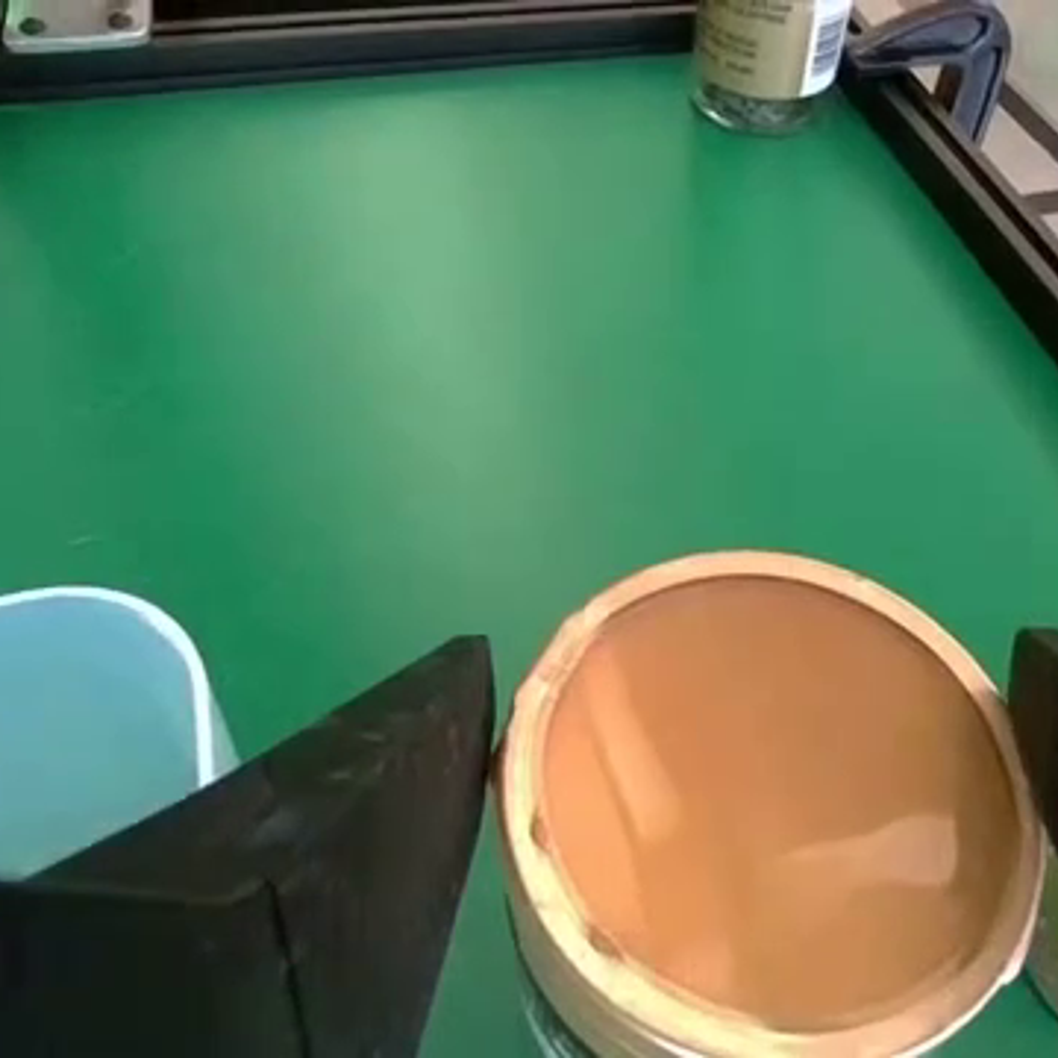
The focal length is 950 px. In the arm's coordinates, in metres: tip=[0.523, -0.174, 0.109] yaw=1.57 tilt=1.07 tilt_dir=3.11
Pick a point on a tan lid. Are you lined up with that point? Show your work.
Tan lid: at (774, 777)
Going straight down, the gripper lands at: (737, 709)
Error right in the image ≈ 0.004 m
Error up in the image ≈ -0.008 m
Image right, in the arm's axes = (cos(yaw), sin(yaw)) = (cos(1.57), sin(1.57)) = (0.001, 1.000)
Image up, in the arm's axes = (-sin(yaw), cos(yaw)) = (-1.000, 0.001)
Move = error right * image right + error up * image up = 0.004 * (0.001, 1.000) + (-0.008) * (-1.000, 0.001) = (0.008, 0.004) m
Target = tip + move = (0.523, -0.174) + (0.008, 0.004) = (0.531, -0.170) m
Distance to move = sqrt(0.008^2 + 0.004^2) = 0.009 m
Lined up (within 0.02 m)? 0.009 < 0.02, so yes
